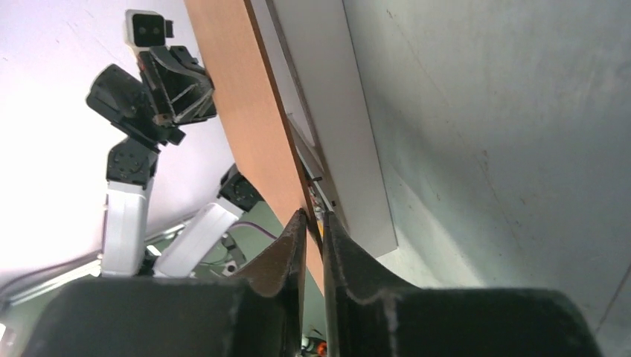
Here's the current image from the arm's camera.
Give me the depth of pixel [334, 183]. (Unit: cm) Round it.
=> 17 cm.
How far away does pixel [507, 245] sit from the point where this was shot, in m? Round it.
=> 0.08 m.
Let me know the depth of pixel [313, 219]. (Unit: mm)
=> 128 mm.
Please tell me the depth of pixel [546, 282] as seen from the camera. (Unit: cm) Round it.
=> 7 cm.
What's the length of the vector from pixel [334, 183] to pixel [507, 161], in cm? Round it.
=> 10 cm.
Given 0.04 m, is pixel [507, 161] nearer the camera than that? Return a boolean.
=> False
